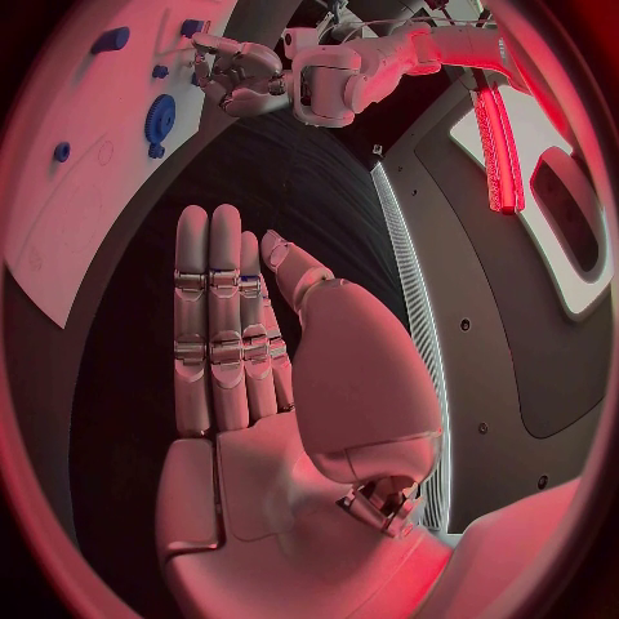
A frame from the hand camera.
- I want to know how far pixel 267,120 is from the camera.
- Maybe 1190 millimetres.
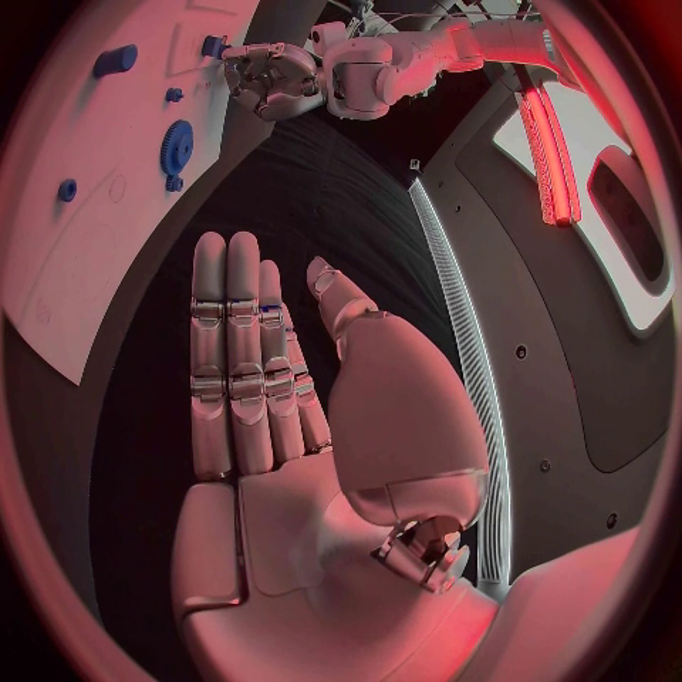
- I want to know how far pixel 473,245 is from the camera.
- Maybe 1470 millimetres.
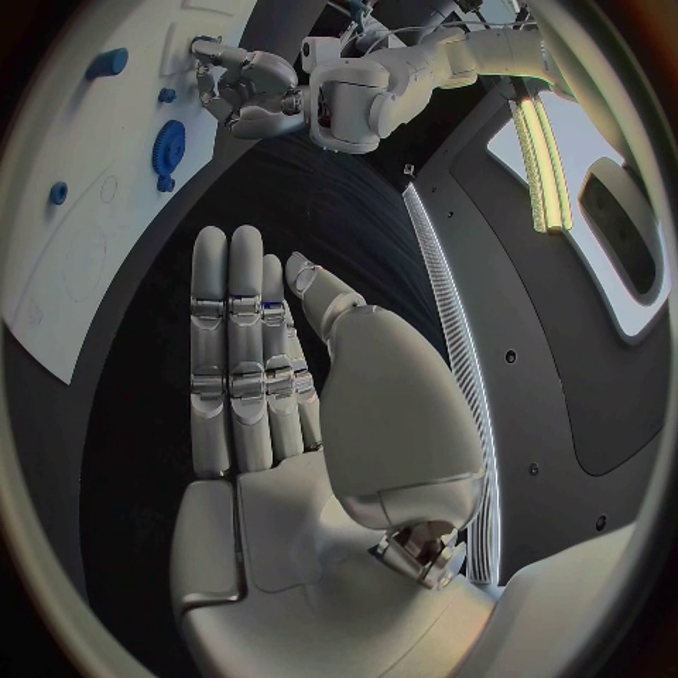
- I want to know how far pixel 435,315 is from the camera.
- Maybe 1592 millimetres.
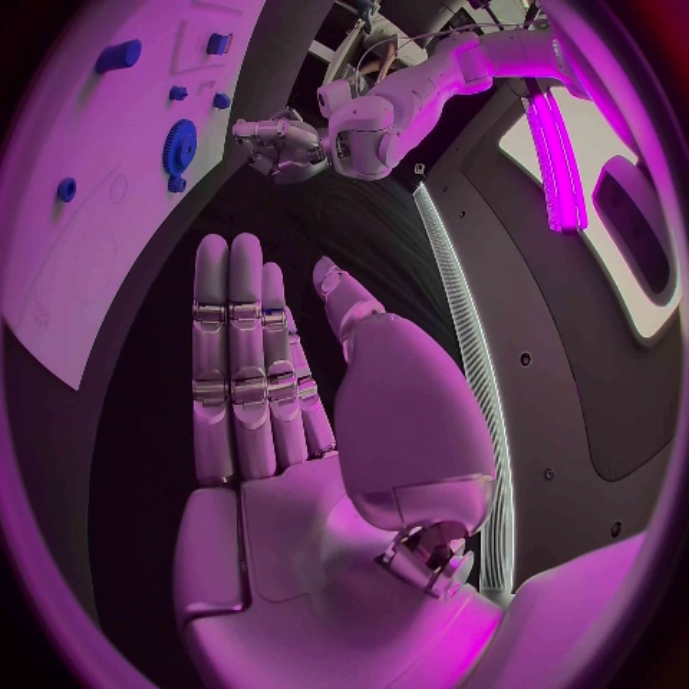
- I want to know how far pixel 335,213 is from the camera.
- Maybe 1148 millimetres.
